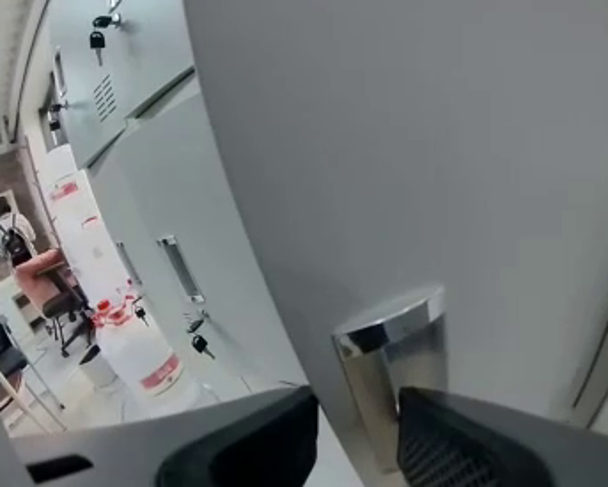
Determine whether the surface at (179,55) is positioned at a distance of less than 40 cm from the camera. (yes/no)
yes
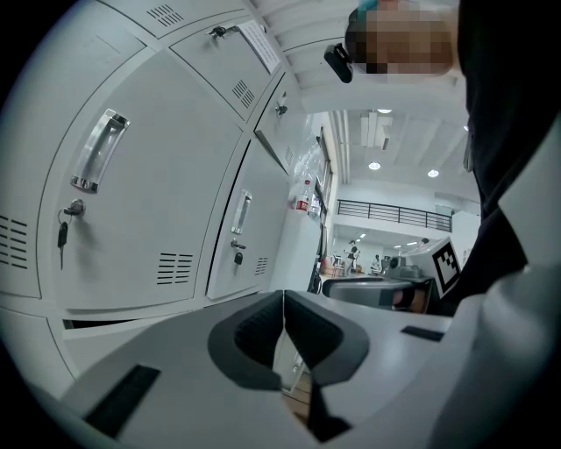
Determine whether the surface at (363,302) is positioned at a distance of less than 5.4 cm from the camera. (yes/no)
no
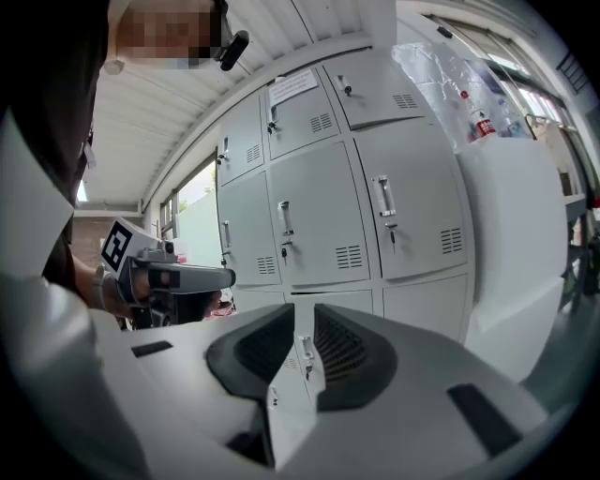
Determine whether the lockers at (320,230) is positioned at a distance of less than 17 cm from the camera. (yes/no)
no
